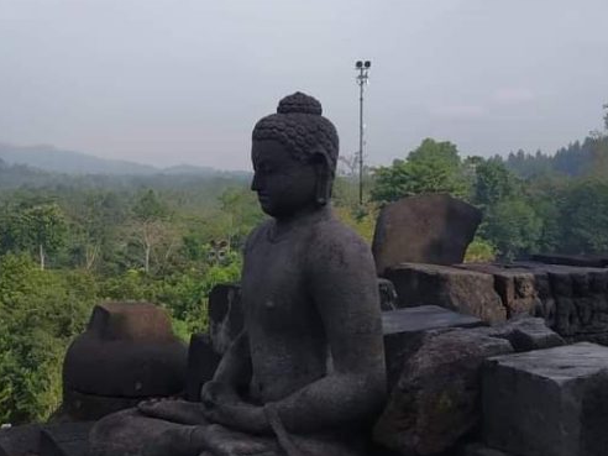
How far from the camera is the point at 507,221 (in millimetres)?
50665

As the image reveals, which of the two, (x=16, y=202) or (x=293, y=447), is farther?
(x=16, y=202)

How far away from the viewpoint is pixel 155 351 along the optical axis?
5.01 m

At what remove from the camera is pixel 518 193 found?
189ft

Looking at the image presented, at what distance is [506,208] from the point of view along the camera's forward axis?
51472mm

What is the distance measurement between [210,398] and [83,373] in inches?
81.7

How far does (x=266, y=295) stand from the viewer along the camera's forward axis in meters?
2.96

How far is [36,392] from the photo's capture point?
25.1 metres

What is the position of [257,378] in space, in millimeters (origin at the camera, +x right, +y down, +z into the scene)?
(-173, 546, 3043)

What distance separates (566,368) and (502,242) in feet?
162

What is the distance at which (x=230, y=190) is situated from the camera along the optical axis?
73267 millimetres

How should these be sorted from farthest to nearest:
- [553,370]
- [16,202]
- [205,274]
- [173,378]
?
[16,202] → [205,274] → [173,378] → [553,370]

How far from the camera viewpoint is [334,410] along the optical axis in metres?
2.72

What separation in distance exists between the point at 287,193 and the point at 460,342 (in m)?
0.78

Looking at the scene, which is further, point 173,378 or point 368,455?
point 173,378

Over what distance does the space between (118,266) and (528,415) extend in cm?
5020

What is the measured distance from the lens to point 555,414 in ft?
7.91

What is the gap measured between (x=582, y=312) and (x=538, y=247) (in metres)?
47.4

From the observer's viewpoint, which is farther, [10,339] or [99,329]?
[10,339]

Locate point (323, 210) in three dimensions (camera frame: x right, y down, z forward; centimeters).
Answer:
(7, -6, 306)

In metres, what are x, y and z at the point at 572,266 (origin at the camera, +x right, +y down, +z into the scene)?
(2.49, 0.35, 8.00)

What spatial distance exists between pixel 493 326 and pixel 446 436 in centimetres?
63

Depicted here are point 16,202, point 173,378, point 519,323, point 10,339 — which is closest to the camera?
point 519,323
